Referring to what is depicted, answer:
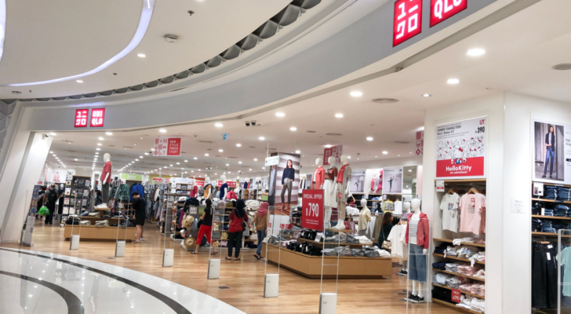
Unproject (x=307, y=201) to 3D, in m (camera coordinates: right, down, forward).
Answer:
(0.33, 0.68, 6.21)

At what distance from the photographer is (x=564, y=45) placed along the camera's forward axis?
4.44m

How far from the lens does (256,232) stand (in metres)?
11.5

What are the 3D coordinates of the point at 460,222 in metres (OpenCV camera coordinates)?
(2.87, 1.07, 6.68)

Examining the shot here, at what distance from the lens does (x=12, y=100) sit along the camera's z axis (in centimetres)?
1120

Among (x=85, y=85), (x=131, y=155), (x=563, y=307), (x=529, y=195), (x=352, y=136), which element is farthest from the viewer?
(x=131, y=155)

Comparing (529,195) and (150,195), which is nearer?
(529,195)

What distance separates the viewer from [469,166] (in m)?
6.51

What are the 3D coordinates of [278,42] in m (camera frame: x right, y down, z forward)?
(-0.09, -1.62, 5.79)

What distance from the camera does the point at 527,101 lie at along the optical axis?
6297 mm

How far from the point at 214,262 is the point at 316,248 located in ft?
7.22

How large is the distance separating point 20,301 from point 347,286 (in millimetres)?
5349

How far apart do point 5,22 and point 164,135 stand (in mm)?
6269

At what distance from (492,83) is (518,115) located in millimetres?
793

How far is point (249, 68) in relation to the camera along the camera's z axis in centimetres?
700

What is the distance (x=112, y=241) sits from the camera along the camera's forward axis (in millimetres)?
12969

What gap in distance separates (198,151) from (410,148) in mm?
8236

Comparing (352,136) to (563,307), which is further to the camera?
(352,136)

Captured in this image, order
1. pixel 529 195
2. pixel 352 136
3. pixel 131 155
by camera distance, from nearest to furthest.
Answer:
pixel 529 195 < pixel 352 136 < pixel 131 155

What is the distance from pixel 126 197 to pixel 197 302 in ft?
30.1

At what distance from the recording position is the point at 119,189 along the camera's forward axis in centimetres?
1492

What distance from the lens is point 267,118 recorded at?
8039 millimetres

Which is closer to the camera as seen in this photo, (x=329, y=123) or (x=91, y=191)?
(x=329, y=123)
